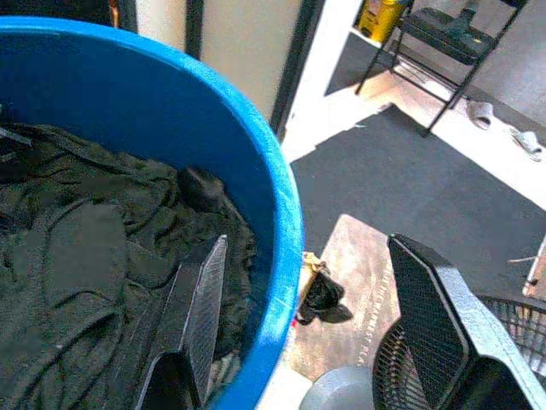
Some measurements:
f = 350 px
Prompt: I'd like the distance from the camera to the spot at pixel [237, 49]. Roughly is fine.
Response: It's 92 cm away.

Prompt: I'd like the distance from the camera to the spot at pixel [44, 199]. Roughly is fine.
Response: It's 25 cm away.

Prompt: I'd like the distance from the camera to the spot at pixel [357, 385]. Roughly is fine.
Response: It's 78 cm away.

